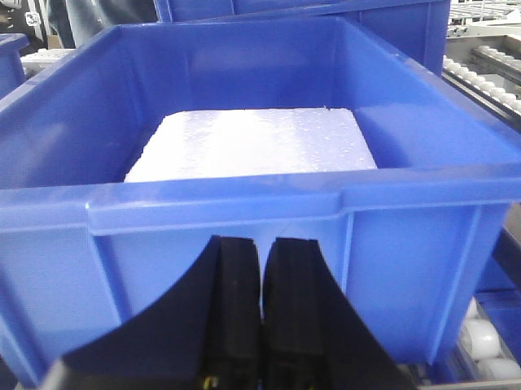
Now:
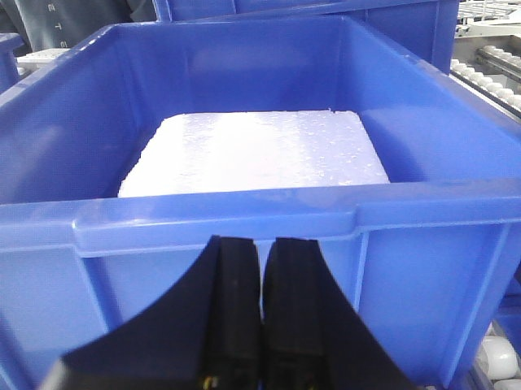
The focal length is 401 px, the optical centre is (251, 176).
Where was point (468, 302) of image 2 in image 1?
[448, 281]
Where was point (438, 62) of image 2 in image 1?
[430, 62]
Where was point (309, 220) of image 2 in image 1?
[299, 201]
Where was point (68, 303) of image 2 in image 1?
[80, 281]
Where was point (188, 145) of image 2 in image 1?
[188, 141]
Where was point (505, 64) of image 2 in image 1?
[499, 64]
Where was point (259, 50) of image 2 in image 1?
[257, 50]
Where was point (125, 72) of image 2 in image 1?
[127, 71]
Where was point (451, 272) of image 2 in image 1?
[431, 252]
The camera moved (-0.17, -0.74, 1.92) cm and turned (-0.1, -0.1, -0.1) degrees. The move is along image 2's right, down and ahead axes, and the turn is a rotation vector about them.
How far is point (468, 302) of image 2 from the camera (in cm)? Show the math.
Same point in image 1: (448, 281)
Lens distortion: small
Without the rotation = (448, 281) rotated by (0.1, 0.1, 0.1) degrees = (449, 281)
Disparity in y = 281 - 302 = -21 px
Pixels from centre = 281 - 176 = 105 px
Depth = (focal length × move down - pixels from centre × move ahead) / disparity = (401 × (-0.74) - 105 × 1.92) / (-21) = (-296.74 - 201.6) / (-21) = -498.34 / (-21) = 23.7 cm
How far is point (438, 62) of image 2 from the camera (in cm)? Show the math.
Same point in image 1: (430, 62)
Lens distortion: small
Without the rotation = (430, 62) rotated by (0.1, 0.1, 0.1) degrees = (431, 61)
Disparity in x = 431 - 438 = -7 px, too small to triangulate
Estimated depth ≈ 64.0 cm
